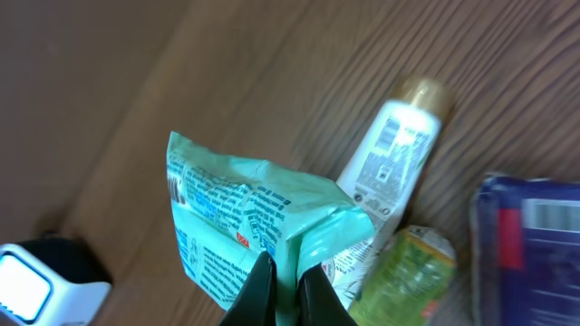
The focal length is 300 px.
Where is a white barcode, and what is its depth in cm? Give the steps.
Pixel: (550, 214)
Edges: (550, 229), (552, 200)
Span in the image = sqrt((552 - 550)^2 + (229 - 200)^2) = 29 px
Real span ≈ 1.8 cm
Distance from the camera = focal length * real span / span in the image = 300 * 1.8 / 29 = 18.6 cm
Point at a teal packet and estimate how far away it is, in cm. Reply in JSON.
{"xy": [252, 207], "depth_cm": 10.2}
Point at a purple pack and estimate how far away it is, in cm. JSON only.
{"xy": [524, 209], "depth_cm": 18.5}
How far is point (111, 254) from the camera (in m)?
0.42
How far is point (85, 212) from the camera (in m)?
0.46
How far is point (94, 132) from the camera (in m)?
0.43
